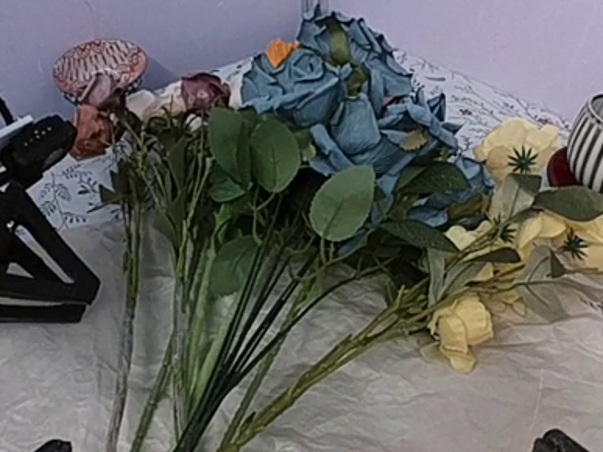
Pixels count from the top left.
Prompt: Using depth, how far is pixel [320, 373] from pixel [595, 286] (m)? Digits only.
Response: 0.219

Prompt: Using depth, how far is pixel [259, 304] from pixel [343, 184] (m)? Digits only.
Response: 0.082

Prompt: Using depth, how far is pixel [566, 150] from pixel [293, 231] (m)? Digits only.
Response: 0.292

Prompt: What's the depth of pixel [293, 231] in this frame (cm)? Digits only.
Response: 32.4

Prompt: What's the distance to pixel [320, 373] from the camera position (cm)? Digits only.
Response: 28.0

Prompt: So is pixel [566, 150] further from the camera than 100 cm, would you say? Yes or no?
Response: no

